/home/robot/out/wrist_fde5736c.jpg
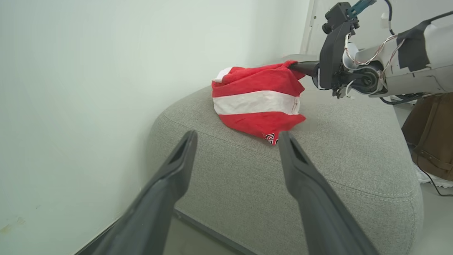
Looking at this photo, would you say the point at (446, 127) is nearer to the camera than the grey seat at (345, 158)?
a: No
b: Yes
a
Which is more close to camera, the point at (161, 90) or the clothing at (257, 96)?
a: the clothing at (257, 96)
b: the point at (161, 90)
a
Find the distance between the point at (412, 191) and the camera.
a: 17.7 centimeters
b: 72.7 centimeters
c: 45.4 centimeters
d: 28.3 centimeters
d
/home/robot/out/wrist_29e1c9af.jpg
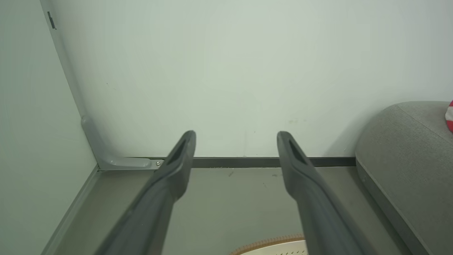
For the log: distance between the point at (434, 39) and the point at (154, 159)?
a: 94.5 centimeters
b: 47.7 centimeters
a
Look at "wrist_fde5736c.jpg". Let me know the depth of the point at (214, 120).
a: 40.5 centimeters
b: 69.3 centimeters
a
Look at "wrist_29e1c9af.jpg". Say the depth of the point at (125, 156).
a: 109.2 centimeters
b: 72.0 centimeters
b
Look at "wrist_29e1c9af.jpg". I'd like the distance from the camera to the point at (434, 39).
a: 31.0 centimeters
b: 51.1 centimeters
b
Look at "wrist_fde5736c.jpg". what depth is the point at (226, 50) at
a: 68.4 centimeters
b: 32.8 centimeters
a
